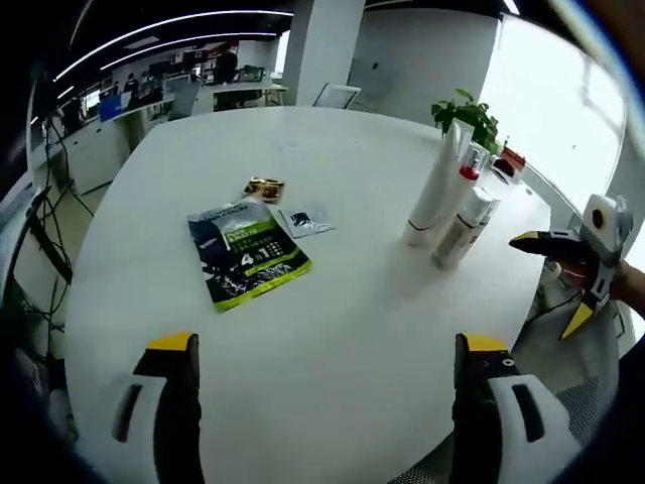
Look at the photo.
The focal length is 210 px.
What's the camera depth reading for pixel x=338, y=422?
12.9 cm
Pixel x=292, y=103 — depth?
241.5 cm
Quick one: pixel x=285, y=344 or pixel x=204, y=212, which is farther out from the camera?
pixel x=204, y=212
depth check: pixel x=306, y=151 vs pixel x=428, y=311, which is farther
pixel x=306, y=151
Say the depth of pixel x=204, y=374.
13.6 cm
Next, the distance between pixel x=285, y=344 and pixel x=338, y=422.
8.7 cm
